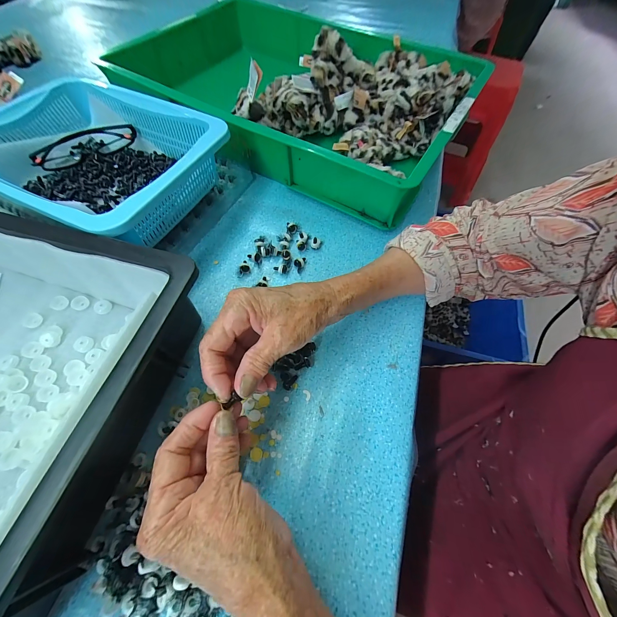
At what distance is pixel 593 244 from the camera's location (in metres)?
0.195

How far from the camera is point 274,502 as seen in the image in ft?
0.730

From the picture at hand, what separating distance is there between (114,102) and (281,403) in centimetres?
44.9

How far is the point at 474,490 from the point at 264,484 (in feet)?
0.963

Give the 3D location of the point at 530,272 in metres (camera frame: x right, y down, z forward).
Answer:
(0.217, -0.035, 0.258)

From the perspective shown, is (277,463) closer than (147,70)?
Yes

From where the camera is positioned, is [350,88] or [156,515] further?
[350,88]

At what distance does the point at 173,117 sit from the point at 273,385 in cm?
35.6

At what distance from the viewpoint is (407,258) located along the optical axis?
270 millimetres

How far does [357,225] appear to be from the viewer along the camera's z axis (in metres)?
0.376

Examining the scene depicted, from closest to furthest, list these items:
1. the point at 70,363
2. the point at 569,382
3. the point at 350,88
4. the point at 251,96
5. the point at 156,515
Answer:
the point at 156,515
the point at 569,382
the point at 70,363
the point at 251,96
the point at 350,88

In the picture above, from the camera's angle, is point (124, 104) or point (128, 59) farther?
point (128, 59)

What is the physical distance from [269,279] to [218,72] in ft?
1.883

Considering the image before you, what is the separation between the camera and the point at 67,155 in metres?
0.369

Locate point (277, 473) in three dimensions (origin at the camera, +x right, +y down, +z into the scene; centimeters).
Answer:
(-2.7, 14.6, 23.4)

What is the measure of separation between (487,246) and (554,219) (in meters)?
0.056

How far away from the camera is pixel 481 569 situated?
30.4 centimetres

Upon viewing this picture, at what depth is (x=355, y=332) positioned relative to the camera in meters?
0.296

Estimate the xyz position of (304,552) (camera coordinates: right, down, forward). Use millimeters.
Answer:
(-3, 189, 205)

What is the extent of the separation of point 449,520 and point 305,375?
0.937 ft

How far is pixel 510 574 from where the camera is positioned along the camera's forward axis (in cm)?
30.0

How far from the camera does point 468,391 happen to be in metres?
0.397

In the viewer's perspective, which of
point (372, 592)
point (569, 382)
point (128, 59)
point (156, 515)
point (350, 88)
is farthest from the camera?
point (128, 59)
